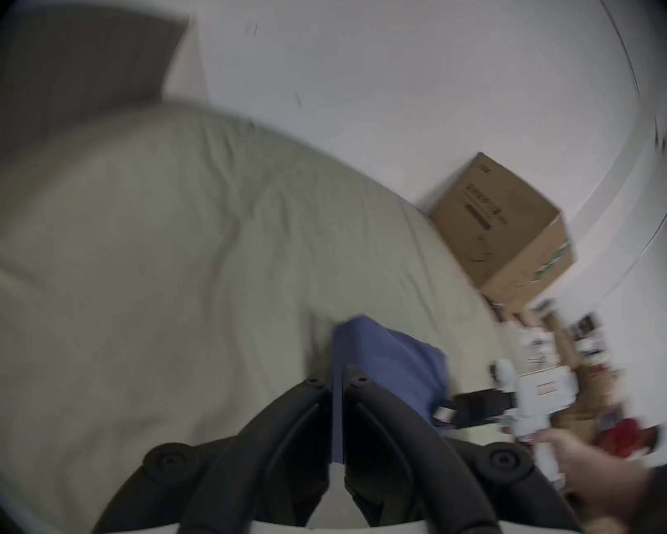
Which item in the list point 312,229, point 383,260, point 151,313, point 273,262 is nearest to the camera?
point 151,313

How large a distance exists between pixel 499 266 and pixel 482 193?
0.417m

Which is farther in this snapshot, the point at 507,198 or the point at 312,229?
the point at 507,198

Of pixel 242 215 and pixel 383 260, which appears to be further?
pixel 383 260

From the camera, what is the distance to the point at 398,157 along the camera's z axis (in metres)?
1.039

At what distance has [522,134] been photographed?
2.931 feet

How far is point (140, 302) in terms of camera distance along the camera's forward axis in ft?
0.563

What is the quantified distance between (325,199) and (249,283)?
1.126ft

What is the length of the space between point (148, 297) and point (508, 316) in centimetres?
146.4

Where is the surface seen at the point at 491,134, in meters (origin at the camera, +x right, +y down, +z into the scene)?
(0.830, -0.708, 0.927)

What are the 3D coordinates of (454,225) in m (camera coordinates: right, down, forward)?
(0.624, -0.216, 1.102)

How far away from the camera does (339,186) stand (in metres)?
0.667

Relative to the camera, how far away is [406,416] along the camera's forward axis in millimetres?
63

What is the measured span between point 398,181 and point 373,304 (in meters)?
0.938

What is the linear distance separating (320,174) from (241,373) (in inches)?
23.16

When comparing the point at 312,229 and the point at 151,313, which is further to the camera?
the point at 312,229

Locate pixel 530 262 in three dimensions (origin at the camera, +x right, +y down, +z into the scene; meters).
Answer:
(0.819, -0.022, 0.749)

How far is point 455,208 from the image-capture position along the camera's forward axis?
3.711ft

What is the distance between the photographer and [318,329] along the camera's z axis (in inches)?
11.08

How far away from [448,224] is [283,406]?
1268mm

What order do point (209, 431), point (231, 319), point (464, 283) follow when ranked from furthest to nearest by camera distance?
point (464, 283)
point (231, 319)
point (209, 431)

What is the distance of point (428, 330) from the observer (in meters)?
0.435

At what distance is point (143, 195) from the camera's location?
24.4 cm
